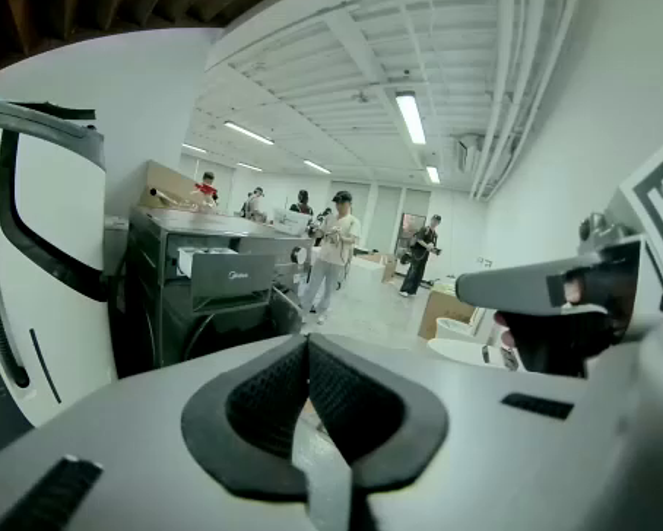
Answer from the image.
What distance is the spot located at x=231, y=279 from the camera at?
Answer:
1.4 ft
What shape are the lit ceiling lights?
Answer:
Long, thin rectangles
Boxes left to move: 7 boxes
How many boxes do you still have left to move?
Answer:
7 boxes
the surface at x=345, y=142 or the surface at x=340, y=35 nearer to camera
Answer:
The surface at x=340, y=35
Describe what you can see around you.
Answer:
You are in a bright indoor room with white walls, a white ceiling with exposed pipes, and long ceiling lights. Several people are standing in the background near a dark cart or workbench and some boxes. Black gripper fingers are in the foreground, with white and grey equipment on both sides.
If I'm looking through this camera, how far away is the surface at x=475, y=216?
Answer:
15.2 ft
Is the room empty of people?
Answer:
No, several people are there.
